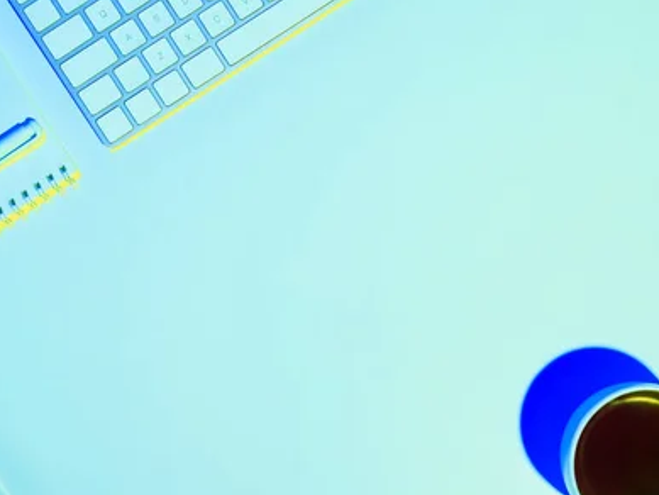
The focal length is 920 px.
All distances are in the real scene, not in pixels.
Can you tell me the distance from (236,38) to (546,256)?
1.03 feet

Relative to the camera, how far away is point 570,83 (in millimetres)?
782

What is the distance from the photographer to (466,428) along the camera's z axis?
0.77 m

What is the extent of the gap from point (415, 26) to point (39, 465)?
1.58 ft

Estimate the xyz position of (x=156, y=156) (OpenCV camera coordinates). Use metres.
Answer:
(-0.14, -0.07, 0.75)

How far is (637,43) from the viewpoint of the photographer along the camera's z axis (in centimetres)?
79

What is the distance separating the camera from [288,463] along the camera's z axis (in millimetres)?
767

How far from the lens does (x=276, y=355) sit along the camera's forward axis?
77 centimetres

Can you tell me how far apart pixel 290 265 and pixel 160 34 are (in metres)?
0.22

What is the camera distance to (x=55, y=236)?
75 cm

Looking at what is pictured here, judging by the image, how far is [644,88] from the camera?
79cm

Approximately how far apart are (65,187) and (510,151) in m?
0.37

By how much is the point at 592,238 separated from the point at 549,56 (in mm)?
158

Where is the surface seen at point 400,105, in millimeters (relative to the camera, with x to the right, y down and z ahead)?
(60, -119, 772)

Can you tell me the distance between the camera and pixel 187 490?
76 centimetres

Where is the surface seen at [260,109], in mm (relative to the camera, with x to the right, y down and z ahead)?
(-58, -115, 761)

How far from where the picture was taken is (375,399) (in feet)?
2.53

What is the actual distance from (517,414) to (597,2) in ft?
1.16
